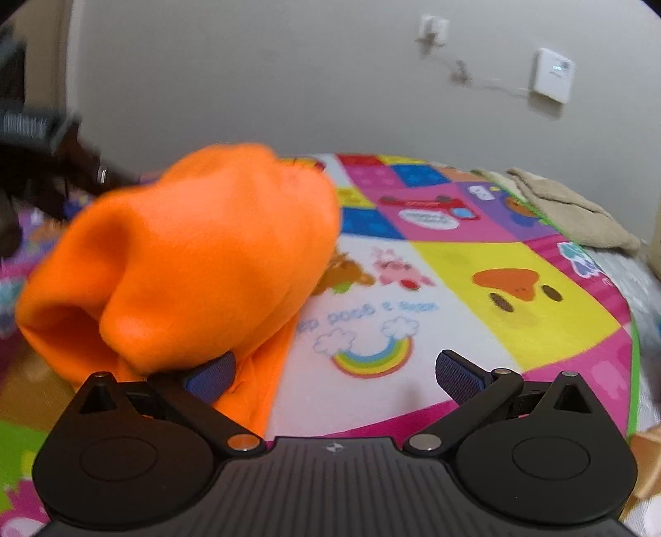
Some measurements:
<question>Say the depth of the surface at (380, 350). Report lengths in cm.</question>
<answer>19</answer>
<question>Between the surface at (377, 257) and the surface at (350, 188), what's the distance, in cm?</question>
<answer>21</answer>
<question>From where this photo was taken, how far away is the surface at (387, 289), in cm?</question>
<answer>25</answer>
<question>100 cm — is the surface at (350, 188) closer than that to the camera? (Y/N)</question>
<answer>Y.</answer>
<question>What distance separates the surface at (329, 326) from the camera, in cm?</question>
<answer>21</answer>
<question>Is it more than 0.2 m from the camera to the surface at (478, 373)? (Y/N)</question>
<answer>N.</answer>
